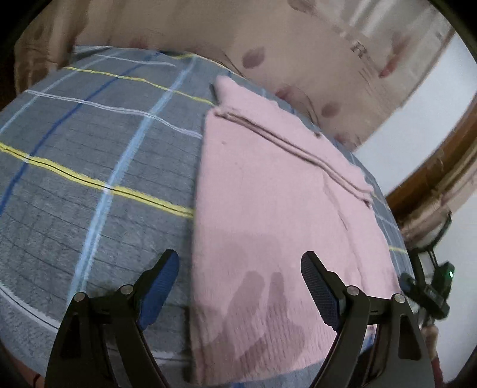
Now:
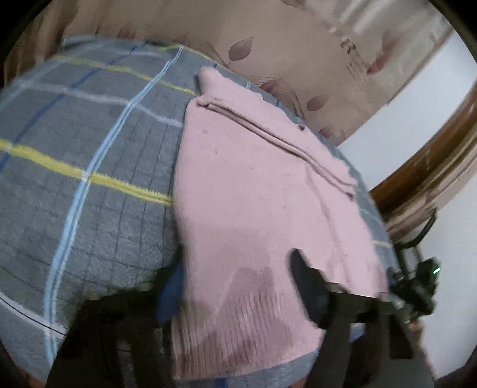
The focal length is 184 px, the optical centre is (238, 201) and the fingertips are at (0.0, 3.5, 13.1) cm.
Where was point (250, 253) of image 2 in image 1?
[266, 261]
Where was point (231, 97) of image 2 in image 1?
[248, 107]
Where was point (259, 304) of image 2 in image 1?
[272, 308]
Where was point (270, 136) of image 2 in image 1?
[288, 145]
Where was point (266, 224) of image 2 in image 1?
[284, 233]
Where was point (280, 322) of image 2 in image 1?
[294, 325]
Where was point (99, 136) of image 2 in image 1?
[119, 148]
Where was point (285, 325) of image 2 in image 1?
[298, 328]
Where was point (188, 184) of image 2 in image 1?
[208, 196]
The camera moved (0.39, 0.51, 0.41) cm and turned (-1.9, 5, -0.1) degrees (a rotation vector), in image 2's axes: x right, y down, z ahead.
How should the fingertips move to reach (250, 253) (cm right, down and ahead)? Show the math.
Match in image 1: (266, 261)
Lens distortion: small
Without the rotation = (266, 261) rotated by (1.9, -5, 0.1) degrees = (249, 254)
Disparity in x = 249 − 250 = -1 px, too small to triangulate
Depth by eye ≈ 14.6 cm
Right of the camera ≈ 0.9 cm
Down from the camera ≈ 4.3 cm
Offset = (right, down, depth) − fingertips = (0.9, 4.3, 14.6) − (0.0, 3.5, 13.1) = (0.9, 0.8, 1.5) cm
Between the fingers? maybe
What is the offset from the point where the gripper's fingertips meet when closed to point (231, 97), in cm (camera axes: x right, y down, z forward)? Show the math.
Match in image 1: (248, 107)
Lens distortion: too large to triangulate
Depth by eye ≈ 27.4 cm
Right of the camera ≈ -1.3 cm
Down from the camera ≈ -17.5 cm
Offset = (right, down, depth) − fingertips = (-1.3, -17.5, 27.4) − (0.0, 3.5, 13.1) = (-1.3, -21.0, 14.3) cm
Between the fingers? no
